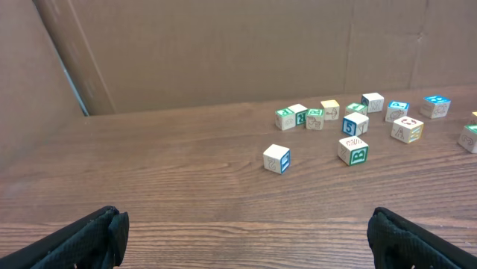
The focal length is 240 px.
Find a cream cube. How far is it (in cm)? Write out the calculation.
Position in the image: (408, 127)
Edge pixels: (402, 141), (411, 118)
Size in pixels = sqrt((411 - 402)^2 + (141 - 118)^2) = 25 px
Real size ≈ 4.0 cm
Depth = focal length * real size / size in pixels = 240 * 4.0 / 25 = 38.4 cm
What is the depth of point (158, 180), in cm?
39.6
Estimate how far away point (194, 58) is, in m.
0.616
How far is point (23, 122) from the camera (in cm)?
57.8
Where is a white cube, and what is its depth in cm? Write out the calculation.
Position in the image: (434, 108)
Edge pixels: (431, 118), (439, 95)
Size in pixels = sqrt((439 - 431)^2 + (118 - 95)^2) = 24 px
Real size ≈ 4.3 cm
Depth = focal length * real size / size in pixels = 240 * 4.3 / 24 = 43.0 cm
